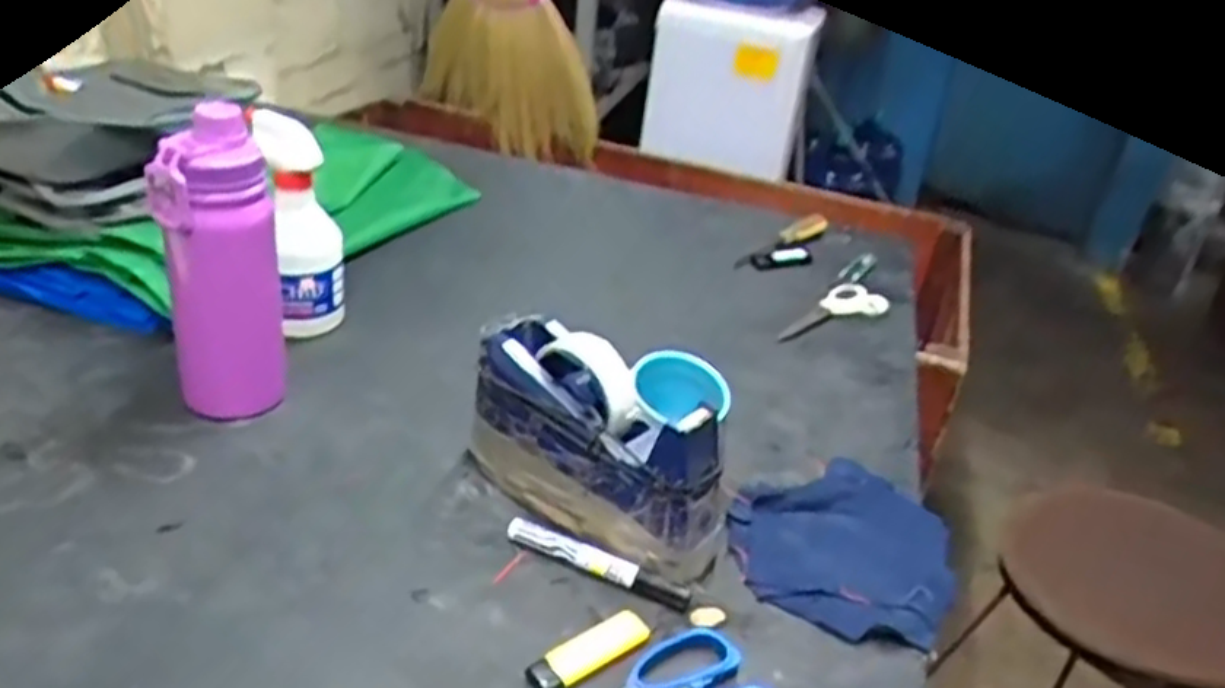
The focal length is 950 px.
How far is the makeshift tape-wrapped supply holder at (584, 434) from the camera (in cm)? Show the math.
Edge pixels: (486, 329), (700, 581)
True size across the view: about 23.5 cm
Size in the image = sqrt((700 - 486)^2 + (581 - 329)^2) = 331 px
Distance = focal length * true size / size in the image = 950 * 23.5 / 331 = 67.4 cm
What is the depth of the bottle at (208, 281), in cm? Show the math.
Edge pixels: (196, 105), (250, 417)
True size across the view: about 23.6 cm
Size in the image = sqrt((250 - 196)^2 + (417 - 105)^2) = 317 px
Distance = focal length * true size / size in the image = 950 * 23.6 / 317 = 70.7 cm
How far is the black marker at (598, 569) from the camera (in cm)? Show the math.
Edge pixels: (508, 526), (691, 600)
True size across the view: about 13.3 cm
Size in the image = sqrt((691 - 508)^2 + (600 - 526)^2) = 197 px
Distance = focal length * true size / size in the image = 950 * 13.3 / 197 = 64.1 cm
